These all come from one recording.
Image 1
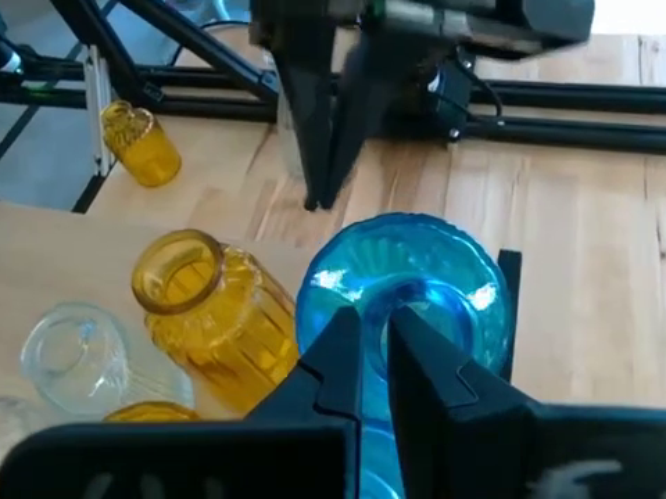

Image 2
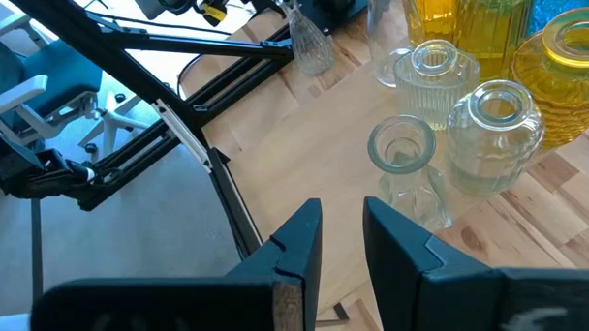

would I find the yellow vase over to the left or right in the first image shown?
left
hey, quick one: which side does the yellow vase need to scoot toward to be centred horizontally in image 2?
left
